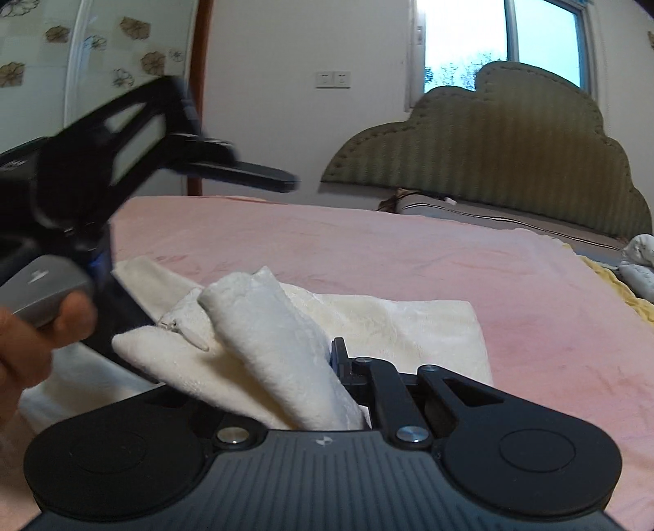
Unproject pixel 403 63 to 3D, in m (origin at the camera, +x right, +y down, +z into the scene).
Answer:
(0.379, -1.051, 1.217)

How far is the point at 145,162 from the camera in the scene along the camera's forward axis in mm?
94

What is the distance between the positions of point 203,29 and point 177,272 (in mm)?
1718

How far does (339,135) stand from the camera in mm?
1405

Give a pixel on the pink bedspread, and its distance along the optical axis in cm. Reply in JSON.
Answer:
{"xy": [409, 253], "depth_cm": 48.6}

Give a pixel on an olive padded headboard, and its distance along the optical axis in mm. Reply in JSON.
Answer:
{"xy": [511, 163], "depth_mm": 1226}

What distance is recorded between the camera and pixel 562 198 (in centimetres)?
121.8

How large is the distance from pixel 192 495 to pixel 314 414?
0.116 ft

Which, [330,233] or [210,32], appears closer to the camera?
[330,233]

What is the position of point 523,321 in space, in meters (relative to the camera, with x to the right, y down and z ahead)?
(0.232, 0.053, 0.306)

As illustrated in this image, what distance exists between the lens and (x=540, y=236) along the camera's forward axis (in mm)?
685

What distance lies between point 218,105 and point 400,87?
0.98 m

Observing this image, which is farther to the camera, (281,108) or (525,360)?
(281,108)

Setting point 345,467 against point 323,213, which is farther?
point 323,213

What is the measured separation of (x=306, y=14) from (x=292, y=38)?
0.555ft

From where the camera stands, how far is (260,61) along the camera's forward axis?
131.9 cm

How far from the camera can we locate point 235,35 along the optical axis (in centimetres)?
126.7

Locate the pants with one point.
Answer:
[266,327]

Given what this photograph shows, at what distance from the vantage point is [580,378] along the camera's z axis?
0.21 metres

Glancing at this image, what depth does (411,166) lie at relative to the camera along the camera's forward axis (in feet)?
4.43

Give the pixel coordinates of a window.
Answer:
[462,41]
